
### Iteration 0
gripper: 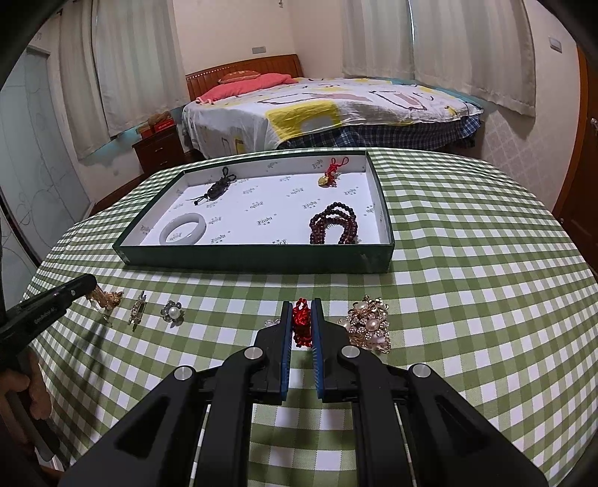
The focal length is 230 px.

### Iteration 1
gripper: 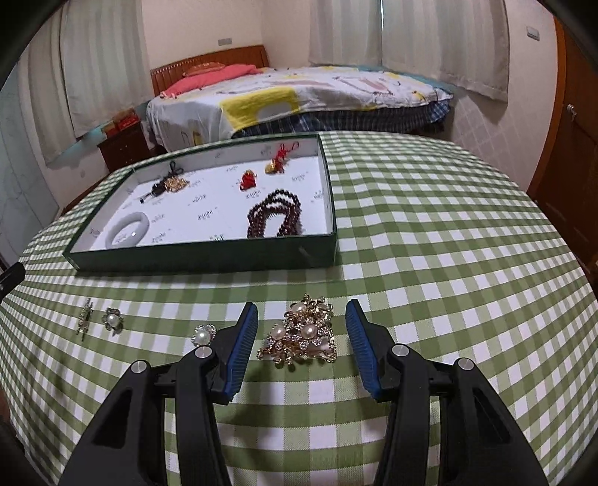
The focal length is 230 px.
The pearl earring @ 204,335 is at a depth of 0.135 m.
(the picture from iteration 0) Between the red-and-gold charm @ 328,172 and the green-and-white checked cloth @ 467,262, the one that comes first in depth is the green-and-white checked cloth.
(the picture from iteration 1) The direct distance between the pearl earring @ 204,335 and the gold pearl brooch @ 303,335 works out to 0.067 m.
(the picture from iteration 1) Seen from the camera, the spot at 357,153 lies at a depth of 0.331 m.
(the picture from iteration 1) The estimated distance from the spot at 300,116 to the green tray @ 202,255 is 0.553 m.
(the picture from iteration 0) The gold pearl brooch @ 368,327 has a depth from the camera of 0.143 m.
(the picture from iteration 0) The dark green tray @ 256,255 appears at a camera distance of 0.195 m.
